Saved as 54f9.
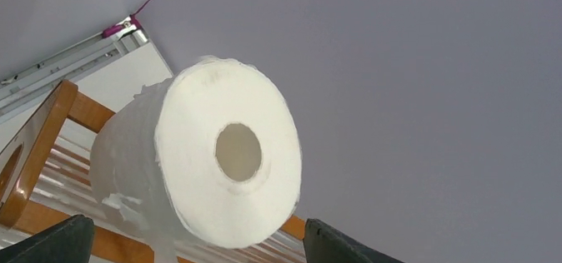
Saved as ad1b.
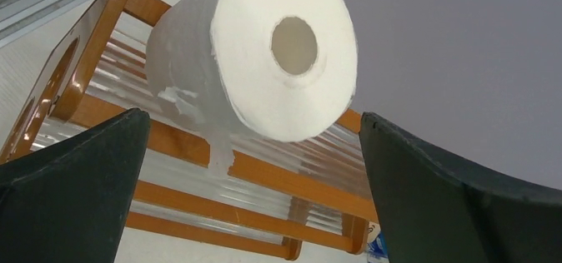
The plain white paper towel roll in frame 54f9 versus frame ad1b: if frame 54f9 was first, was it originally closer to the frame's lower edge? yes
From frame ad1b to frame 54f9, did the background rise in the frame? no
